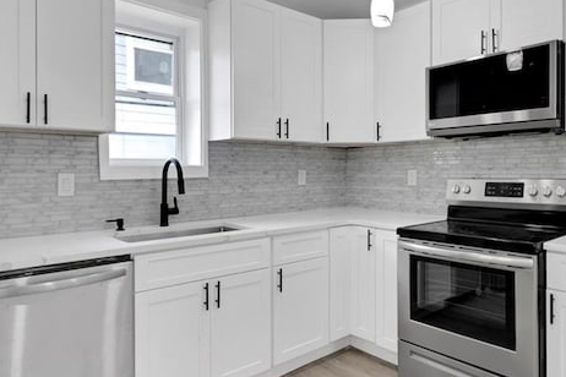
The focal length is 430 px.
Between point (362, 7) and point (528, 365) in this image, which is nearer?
point (528, 365)

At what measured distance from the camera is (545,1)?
2.16m

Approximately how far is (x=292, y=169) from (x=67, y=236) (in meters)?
1.65

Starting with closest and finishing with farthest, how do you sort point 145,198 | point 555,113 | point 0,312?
point 0,312
point 555,113
point 145,198

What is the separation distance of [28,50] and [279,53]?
1.46 m

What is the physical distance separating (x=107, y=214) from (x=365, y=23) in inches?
85.5

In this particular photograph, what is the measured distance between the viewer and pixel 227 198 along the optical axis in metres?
3.02

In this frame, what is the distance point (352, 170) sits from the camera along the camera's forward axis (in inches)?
147

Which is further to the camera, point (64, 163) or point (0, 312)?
point (64, 163)

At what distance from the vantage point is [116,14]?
268cm

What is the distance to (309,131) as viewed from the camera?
3.05m

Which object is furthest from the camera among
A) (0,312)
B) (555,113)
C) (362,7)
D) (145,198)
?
(362,7)

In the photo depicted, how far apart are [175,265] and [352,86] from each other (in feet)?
5.94

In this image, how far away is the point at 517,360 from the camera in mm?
1991

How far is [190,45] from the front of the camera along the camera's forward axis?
2.94m

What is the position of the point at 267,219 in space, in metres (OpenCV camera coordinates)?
(-0.10, 0.21, 2.98)

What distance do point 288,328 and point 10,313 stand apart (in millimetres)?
1438

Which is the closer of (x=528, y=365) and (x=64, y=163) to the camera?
(x=528, y=365)

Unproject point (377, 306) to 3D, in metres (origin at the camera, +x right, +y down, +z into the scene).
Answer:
(0.61, 0.76, 2.75)

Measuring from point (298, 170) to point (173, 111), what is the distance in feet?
3.47

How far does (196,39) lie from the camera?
9.48ft

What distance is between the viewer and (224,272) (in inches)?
91.8

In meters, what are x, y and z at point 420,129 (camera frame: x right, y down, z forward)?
(0.92, -0.40, 2.81)
